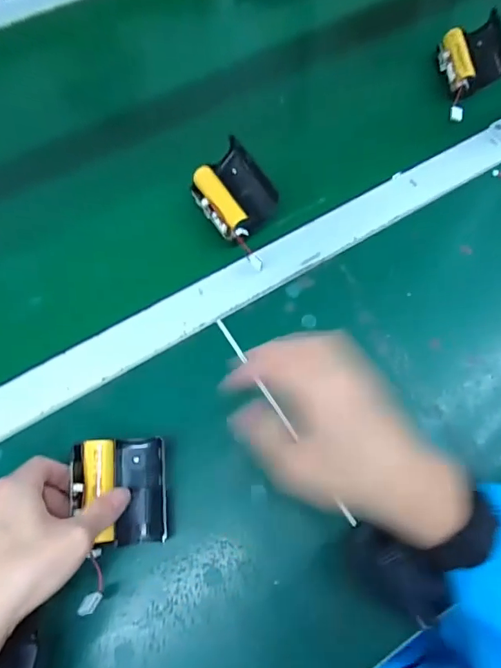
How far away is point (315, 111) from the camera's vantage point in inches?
28.05

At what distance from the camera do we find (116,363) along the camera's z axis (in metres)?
0.395

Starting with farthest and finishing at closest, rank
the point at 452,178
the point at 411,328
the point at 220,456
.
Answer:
the point at 452,178, the point at 411,328, the point at 220,456

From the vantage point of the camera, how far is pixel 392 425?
264 millimetres

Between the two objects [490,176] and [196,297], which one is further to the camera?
[490,176]

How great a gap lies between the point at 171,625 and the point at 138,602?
0.097 feet

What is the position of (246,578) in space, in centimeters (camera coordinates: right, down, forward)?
(-0.2, 18.6, 32.2)

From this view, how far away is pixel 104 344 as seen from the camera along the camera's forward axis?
402 millimetres

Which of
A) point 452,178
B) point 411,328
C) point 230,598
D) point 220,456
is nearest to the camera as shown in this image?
point 230,598

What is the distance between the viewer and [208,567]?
326mm

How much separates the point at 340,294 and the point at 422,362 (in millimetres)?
97

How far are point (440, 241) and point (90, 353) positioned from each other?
0.348 m

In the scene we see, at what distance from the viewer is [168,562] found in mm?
326

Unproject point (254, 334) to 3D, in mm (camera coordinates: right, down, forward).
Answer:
(5, 3, 402)

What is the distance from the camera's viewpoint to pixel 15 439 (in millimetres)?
371

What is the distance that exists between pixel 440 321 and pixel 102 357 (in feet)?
1.004

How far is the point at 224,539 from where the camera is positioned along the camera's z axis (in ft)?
1.096

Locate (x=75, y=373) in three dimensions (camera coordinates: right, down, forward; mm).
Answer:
(-147, 37, 390)

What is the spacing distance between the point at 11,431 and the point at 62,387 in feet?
0.168

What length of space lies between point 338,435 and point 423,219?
0.945 ft

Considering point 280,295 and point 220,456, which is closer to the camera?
point 220,456

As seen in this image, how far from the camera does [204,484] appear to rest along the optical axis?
356 mm

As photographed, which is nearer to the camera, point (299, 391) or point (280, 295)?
point (299, 391)
